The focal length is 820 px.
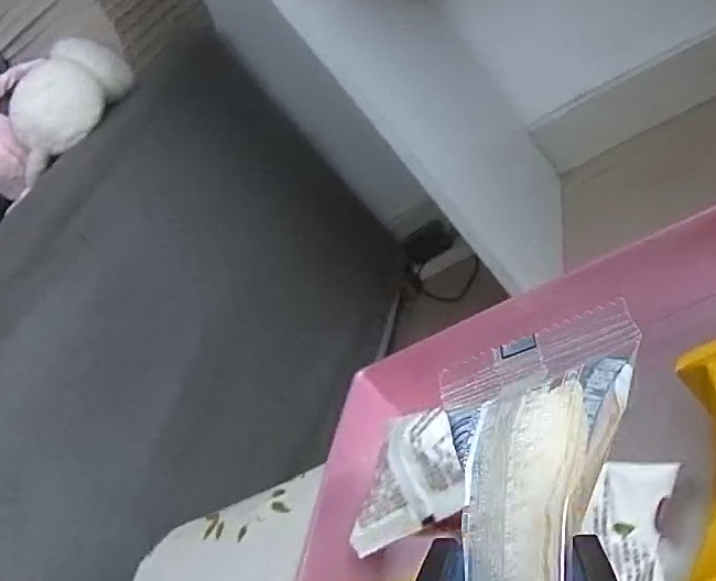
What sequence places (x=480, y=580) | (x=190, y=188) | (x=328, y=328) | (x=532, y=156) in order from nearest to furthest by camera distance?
(x=480, y=580), (x=190, y=188), (x=328, y=328), (x=532, y=156)

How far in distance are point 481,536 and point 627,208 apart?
3.316 ft

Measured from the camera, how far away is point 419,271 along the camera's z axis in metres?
1.269

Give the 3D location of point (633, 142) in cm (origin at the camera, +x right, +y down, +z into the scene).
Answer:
(40.4, -22.7, 116.7)

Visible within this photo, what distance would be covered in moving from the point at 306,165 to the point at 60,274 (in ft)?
1.621

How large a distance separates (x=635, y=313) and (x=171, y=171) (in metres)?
0.659

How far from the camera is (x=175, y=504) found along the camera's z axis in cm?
72.8

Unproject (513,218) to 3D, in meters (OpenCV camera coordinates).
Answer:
(0.186, -0.088, 0.981)

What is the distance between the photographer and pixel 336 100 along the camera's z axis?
1.187 meters

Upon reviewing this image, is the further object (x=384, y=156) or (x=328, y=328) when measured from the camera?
(x=384, y=156)

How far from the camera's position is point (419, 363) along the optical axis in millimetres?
426

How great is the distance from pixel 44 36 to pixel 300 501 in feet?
2.414

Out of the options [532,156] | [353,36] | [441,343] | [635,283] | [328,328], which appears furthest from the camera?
[532,156]

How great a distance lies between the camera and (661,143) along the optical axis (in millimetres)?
1114

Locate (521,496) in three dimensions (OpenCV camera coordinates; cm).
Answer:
(2.5, 3.3, 12.5)

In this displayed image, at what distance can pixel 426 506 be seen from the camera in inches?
13.28

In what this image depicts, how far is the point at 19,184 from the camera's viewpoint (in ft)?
2.928

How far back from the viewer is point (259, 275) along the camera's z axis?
967 mm

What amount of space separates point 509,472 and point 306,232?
96.2cm

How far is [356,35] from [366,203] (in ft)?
1.491

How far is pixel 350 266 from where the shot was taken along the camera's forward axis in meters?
1.131

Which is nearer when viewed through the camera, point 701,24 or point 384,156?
point 701,24

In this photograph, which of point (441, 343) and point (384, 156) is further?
point (384, 156)
